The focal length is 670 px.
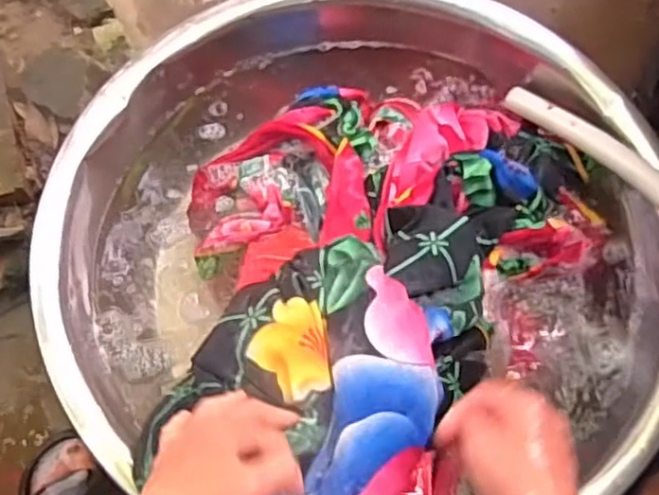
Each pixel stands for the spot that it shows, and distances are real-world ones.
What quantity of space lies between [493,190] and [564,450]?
1.106 ft

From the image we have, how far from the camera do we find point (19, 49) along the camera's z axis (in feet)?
3.019

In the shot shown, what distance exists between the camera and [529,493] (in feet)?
1.350

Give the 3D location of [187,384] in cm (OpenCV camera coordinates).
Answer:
(-12.2, 11.8, 56.4)

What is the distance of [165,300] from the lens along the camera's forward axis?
2.310 ft

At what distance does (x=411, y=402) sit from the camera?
0.502 meters

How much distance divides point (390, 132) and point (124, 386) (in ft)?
1.343

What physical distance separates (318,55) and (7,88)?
1.334 ft

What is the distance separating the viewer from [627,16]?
0.993 m

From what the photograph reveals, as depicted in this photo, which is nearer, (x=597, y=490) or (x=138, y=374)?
(x=597, y=490)

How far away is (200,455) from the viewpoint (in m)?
0.414

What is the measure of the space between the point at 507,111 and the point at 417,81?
111 mm

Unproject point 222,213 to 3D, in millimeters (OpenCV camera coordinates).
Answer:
(-120, -37, 746)

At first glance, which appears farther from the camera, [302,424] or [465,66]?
[465,66]

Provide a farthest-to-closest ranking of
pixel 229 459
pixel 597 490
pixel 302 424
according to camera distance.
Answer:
pixel 597 490, pixel 302 424, pixel 229 459

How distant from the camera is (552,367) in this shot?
69.1 centimetres

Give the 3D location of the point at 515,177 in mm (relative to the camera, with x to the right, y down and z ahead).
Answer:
(193, -72, 722)

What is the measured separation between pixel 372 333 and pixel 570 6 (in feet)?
2.377

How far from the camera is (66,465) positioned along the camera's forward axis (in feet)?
2.289

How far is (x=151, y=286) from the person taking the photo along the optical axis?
28.37 inches

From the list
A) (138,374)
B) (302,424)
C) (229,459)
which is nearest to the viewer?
(229,459)

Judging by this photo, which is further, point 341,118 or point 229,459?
point 341,118

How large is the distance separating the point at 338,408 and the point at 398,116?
41.1 centimetres
